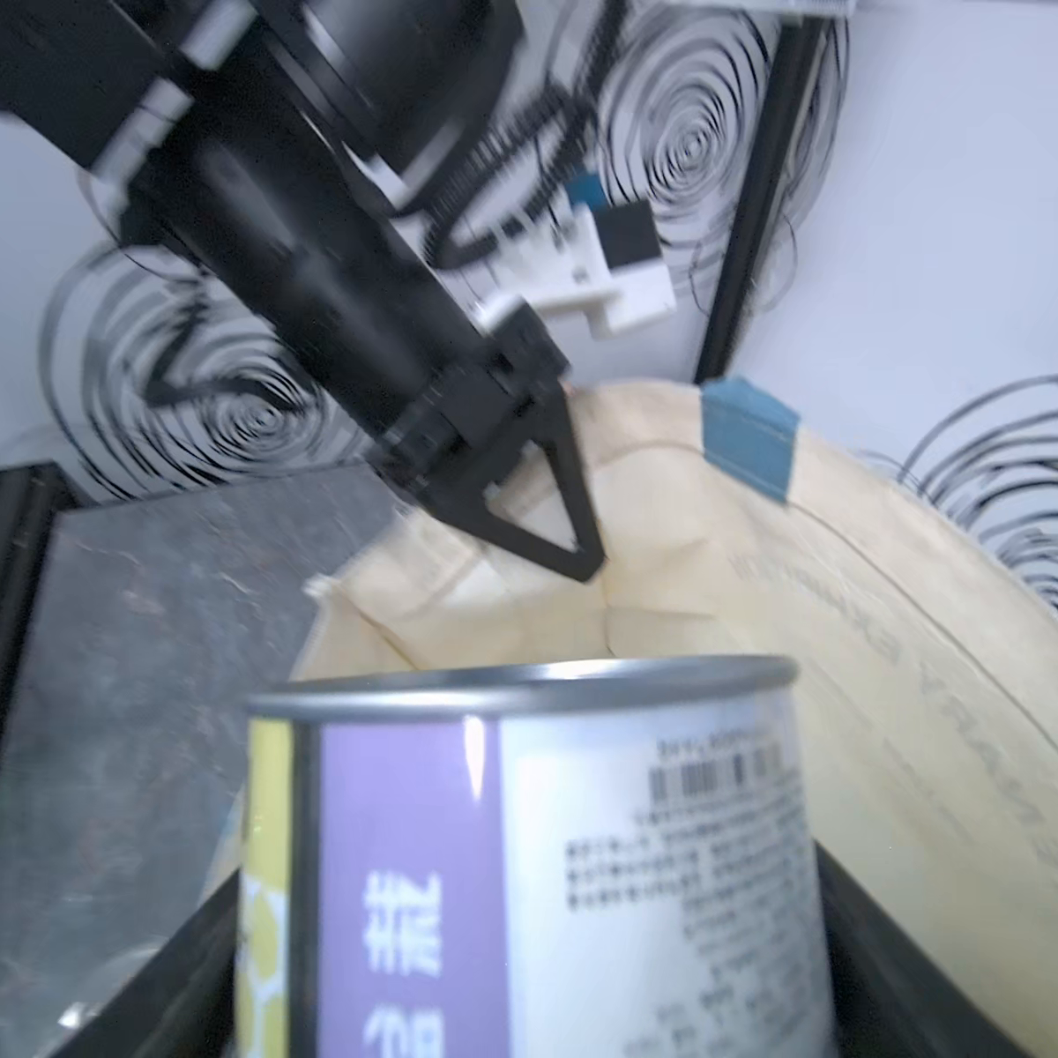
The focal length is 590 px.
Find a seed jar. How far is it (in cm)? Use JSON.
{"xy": [537, 844], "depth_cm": 5.6}
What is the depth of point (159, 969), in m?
0.066
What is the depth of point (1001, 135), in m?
0.467
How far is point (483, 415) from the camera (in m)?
0.195
